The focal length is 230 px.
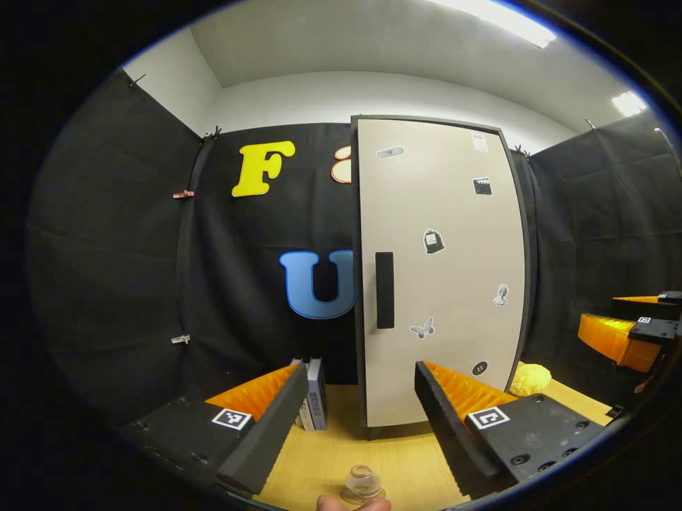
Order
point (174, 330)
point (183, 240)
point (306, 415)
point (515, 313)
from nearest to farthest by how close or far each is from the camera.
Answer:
point (515, 313)
point (306, 415)
point (174, 330)
point (183, 240)

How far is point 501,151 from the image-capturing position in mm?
398

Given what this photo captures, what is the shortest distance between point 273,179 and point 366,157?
2.133ft

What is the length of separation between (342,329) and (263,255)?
463 mm

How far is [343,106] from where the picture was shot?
1039 mm

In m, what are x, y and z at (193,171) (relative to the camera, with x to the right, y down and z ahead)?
(-0.751, -0.477, 0.895)

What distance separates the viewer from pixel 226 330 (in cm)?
87.2

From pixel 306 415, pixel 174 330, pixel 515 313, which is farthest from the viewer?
pixel 174 330

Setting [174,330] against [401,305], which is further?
[174,330]

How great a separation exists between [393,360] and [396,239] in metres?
0.264

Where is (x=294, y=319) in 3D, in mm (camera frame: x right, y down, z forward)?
(-191, 289, 871)

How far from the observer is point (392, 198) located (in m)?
0.412

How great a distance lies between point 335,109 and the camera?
1034 millimetres

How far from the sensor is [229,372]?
0.858m

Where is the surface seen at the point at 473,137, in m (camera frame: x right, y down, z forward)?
(0.310, -0.328, 0.408)

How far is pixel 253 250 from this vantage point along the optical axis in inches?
35.35

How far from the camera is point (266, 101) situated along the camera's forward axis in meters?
1.029

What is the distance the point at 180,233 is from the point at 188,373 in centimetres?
72.2

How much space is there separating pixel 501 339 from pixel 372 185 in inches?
18.13

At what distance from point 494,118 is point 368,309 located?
1.638 m

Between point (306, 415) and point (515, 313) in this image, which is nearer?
point (515, 313)

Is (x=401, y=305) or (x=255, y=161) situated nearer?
(x=401, y=305)

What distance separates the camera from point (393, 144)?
425 millimetres
